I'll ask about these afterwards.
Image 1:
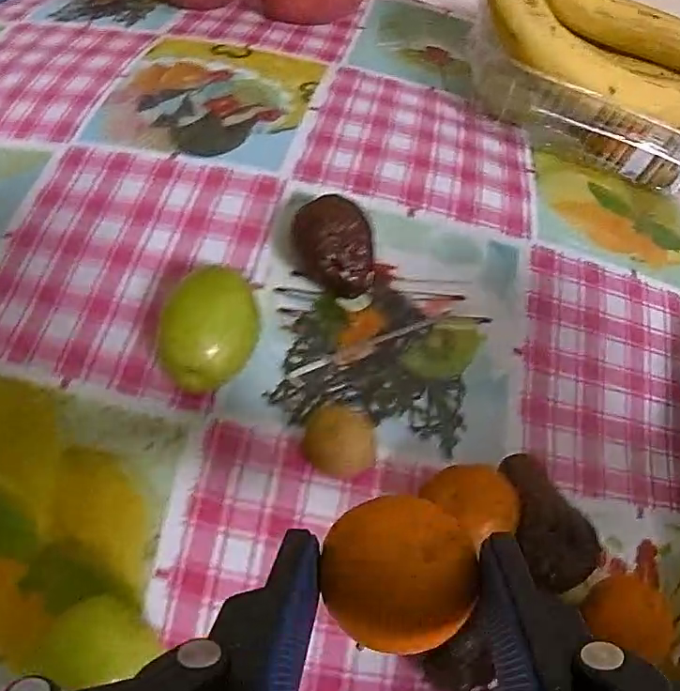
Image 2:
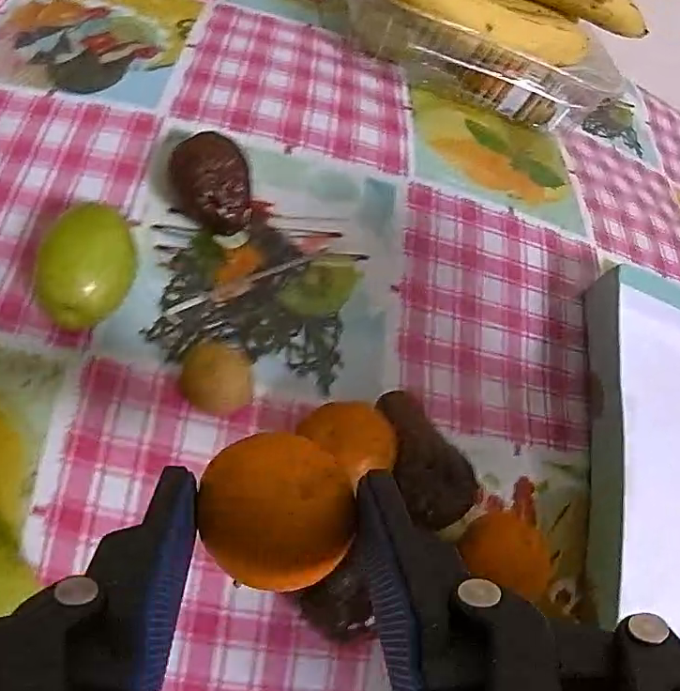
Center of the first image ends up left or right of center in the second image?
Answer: Left
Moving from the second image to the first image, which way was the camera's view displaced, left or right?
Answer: Left
